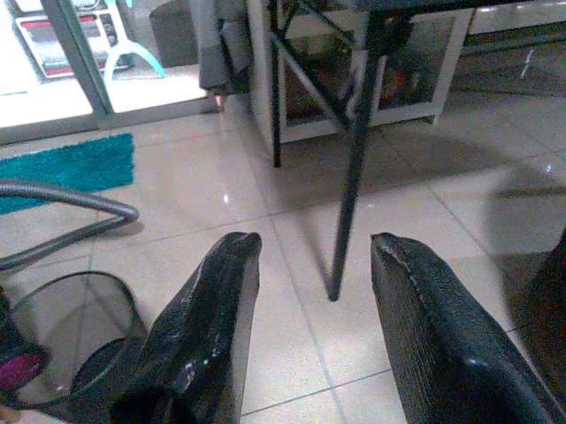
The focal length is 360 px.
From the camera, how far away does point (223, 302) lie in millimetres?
66

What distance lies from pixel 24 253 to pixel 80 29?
739 mm

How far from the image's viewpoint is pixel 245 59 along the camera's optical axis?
3.879 ft

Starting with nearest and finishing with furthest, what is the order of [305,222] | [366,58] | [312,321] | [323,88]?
1. [366,58]
2. [323,88]
3. [312,321]
4. [305,222]

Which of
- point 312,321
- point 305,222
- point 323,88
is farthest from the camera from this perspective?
point 305,222

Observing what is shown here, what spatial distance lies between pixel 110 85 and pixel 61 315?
0.912 metres

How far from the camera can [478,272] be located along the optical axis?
911 mm

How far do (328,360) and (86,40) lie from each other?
1.245 meters

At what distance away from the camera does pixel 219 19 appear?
1.145m

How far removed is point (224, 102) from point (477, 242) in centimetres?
104.1

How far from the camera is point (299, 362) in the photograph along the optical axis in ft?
2.602

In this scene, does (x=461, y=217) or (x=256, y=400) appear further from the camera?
(x=461, y=217)

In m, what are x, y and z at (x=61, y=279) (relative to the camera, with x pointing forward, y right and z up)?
(0.677, -0.424, -0.130)

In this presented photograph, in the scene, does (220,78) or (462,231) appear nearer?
(462,231)

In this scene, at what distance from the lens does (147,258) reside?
98.3 cm

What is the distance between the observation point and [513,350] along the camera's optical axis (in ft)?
0.203

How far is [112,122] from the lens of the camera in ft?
4.552

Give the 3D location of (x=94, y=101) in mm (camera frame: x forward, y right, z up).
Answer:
(1316, -704, 405)

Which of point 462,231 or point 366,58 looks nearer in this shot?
point 366,58

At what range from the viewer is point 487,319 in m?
0.063

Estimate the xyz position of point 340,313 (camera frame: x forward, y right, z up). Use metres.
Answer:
(0.862, 0.132, -0.244)

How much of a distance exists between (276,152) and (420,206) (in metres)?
0.480

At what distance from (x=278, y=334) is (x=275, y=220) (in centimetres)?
34.4
